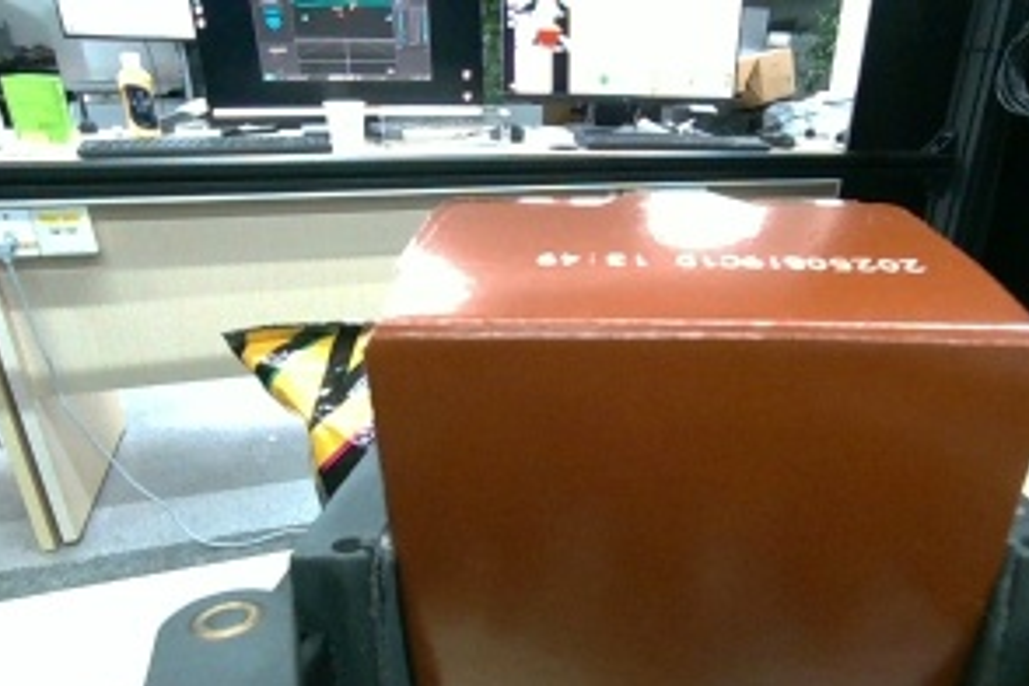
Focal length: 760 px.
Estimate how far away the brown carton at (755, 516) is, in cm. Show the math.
Physical size ≈ 5.6 cm
Edges: (393, 516), (1013, 516)
Size in pixels = 1013 - 393 = 620 px
Distance from the camera = focal length · physical size / size in pixels = 760 · 5.6 / 620 = 6.9 cm
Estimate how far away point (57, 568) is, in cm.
145.6
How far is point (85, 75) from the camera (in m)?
3.794
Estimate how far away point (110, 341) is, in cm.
140.0
